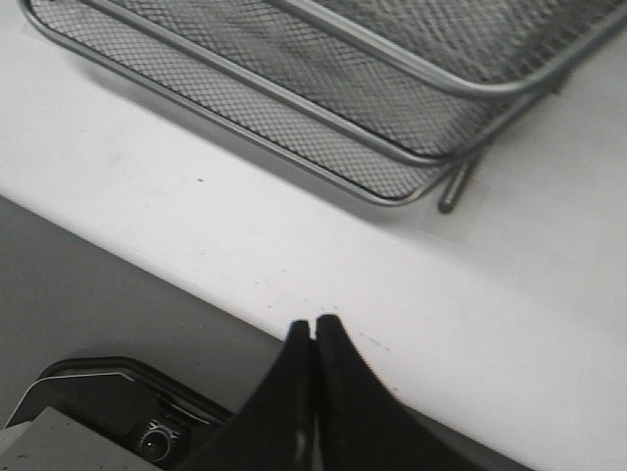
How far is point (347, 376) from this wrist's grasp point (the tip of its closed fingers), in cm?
3.3

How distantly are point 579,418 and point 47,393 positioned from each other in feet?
2.745

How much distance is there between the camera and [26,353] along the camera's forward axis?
1009 millimetres

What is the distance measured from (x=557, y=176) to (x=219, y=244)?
223 mm

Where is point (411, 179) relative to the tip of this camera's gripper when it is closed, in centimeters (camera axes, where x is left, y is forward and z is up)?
(-5.0, 13.8, 5.6)

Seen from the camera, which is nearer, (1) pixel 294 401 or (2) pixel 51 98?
(1) pixel 294 401

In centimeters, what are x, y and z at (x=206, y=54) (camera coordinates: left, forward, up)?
(5.8, 25.1, 8.8)

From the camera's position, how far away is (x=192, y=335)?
104.3 cm

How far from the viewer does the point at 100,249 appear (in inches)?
11.61

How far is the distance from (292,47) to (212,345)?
87.0 centimetres

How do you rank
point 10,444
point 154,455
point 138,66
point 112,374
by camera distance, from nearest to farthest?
point 138,66 < point 10,444 < point 154,455 < point 112,374

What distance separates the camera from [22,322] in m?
1.022

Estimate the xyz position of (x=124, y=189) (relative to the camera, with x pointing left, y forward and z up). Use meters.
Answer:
(0.119, 0.298, 0.022)

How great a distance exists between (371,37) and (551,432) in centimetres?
24.9

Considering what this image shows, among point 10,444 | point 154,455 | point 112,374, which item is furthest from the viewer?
point 112,374

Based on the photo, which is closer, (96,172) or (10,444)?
(96,172)

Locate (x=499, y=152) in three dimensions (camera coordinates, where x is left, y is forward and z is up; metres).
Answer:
(-0.120, 0.317, 0.048)

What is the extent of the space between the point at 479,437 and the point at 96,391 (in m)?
0.758

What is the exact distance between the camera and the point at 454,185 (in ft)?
1.012

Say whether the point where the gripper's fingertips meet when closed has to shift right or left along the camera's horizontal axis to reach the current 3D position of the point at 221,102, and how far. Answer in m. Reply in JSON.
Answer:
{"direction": "left", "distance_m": 0.056}

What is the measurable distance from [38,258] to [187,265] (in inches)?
36.21

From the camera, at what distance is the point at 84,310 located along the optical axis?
3.409 ft

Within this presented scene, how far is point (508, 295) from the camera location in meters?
0.302

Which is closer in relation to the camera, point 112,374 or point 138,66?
point 138,66

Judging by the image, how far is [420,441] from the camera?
65 millimetres

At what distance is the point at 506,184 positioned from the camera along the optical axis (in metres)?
0.314

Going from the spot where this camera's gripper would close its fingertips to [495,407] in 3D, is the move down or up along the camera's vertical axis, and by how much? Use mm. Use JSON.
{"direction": "down", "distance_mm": 78}
